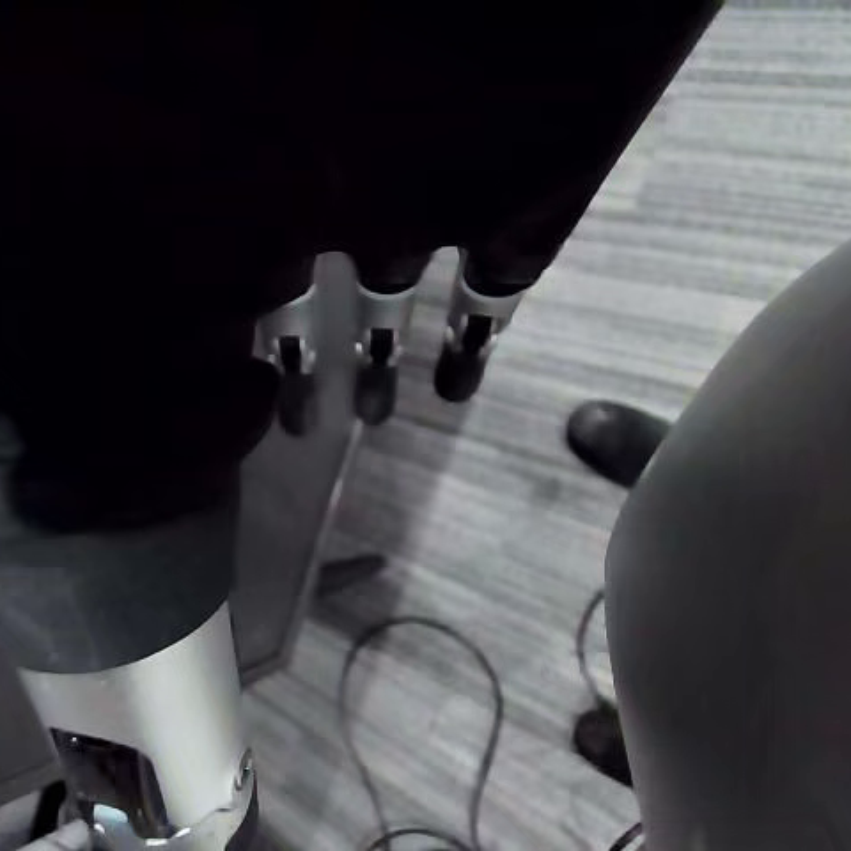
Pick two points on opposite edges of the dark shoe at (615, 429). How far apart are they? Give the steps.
Real size ≈ 6.9 cm
Opposite edges: (592, 467), (630, 407)
Size in pixels = sqrt((630 - 592)^2 + (467 - 407)^2) = 71 px
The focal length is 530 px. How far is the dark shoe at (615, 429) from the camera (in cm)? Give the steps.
Distance from the camera = focal length * real size / size in pixels = 530 * 6.9 / 71 = 51.5 cm
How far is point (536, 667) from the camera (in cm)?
57.1
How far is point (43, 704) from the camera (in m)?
0.10
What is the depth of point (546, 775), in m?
0.57
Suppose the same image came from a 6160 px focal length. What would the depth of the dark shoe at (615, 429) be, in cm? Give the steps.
Distance from the camera = focal length * real size / size in pixels = 6160 * 6.9 / 71 = 598.6 cm
